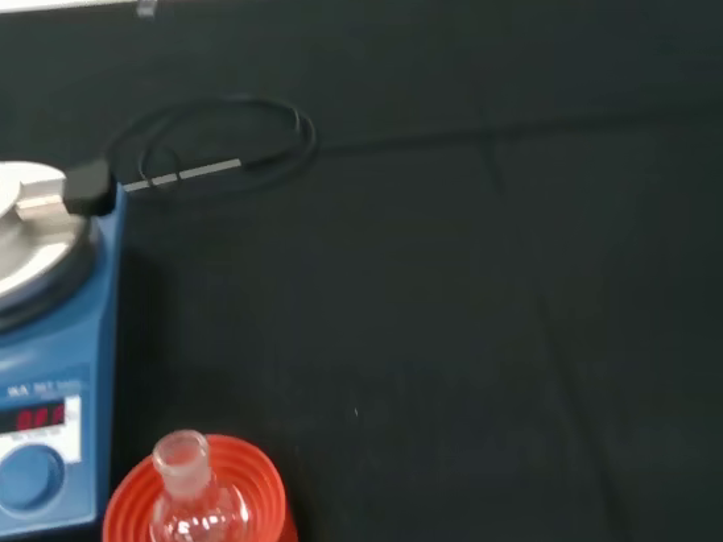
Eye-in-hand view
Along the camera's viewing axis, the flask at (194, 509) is 41.4 centimeters out.
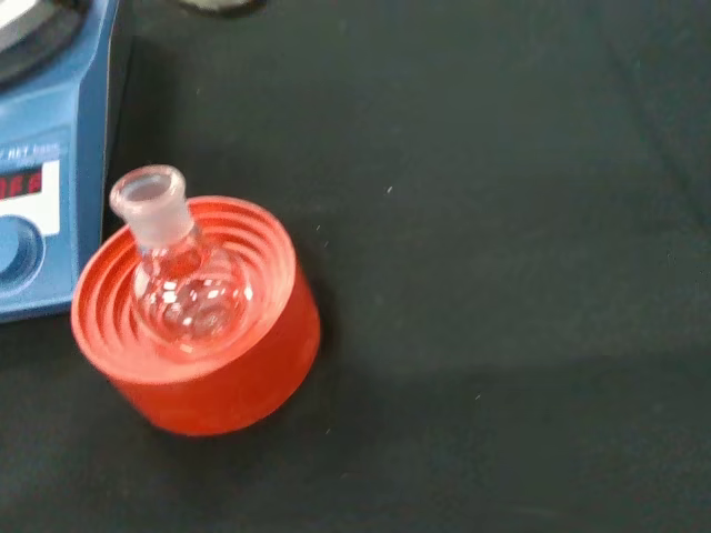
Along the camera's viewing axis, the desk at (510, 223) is 33.3 centimeters out.
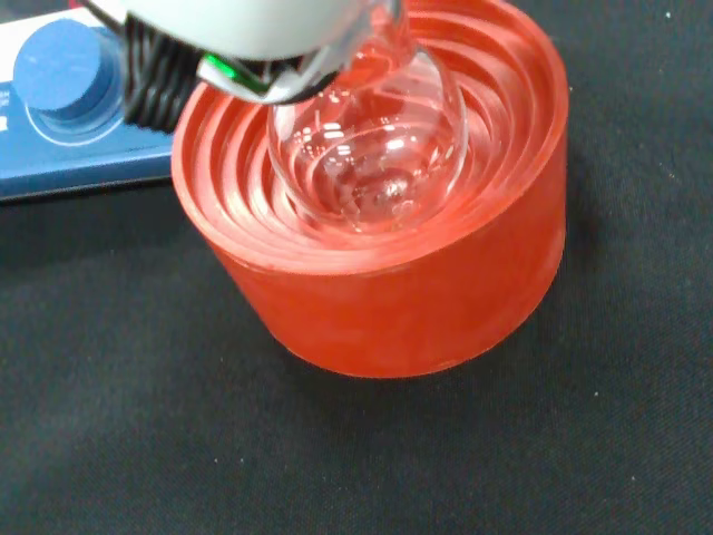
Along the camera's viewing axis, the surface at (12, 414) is 19.1 centimeters out.
